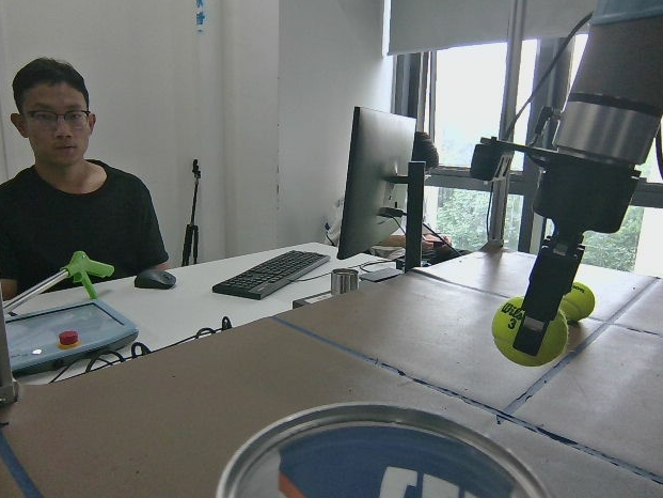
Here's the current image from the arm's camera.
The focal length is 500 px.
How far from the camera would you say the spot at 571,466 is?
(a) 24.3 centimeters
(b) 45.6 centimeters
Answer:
b
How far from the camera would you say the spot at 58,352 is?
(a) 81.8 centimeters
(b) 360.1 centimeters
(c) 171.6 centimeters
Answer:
a
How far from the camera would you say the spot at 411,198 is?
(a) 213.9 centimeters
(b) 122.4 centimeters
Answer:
b
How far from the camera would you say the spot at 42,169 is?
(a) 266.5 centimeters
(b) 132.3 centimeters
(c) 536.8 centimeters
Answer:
b
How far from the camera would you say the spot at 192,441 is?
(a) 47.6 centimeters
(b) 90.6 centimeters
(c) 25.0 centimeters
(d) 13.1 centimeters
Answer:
a
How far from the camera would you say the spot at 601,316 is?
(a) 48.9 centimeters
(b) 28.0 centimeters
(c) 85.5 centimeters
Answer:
c
